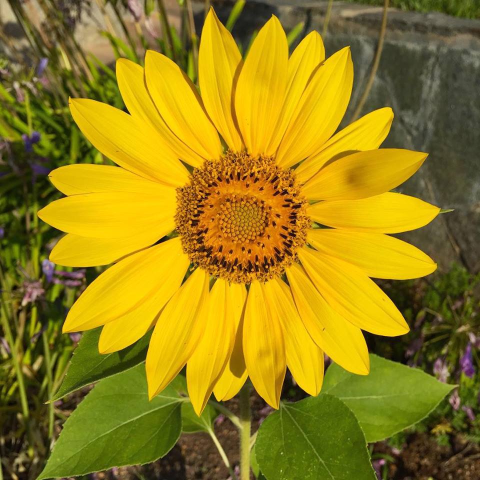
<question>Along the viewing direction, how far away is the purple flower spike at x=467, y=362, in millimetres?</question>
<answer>Approximately 479 millimetres.</answer>
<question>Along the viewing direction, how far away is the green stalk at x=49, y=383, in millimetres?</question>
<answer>Approximately 463 millimetres.</answer>
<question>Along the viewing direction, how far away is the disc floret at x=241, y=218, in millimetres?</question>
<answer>Approximately 335 millimetres.</answer>
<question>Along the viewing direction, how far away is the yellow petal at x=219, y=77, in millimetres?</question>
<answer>Approximately 291 millimetres.</answer>
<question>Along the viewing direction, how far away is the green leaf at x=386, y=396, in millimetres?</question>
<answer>Approximately 360 millimetres.</answer>
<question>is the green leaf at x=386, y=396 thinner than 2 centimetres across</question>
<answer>No.</answer>
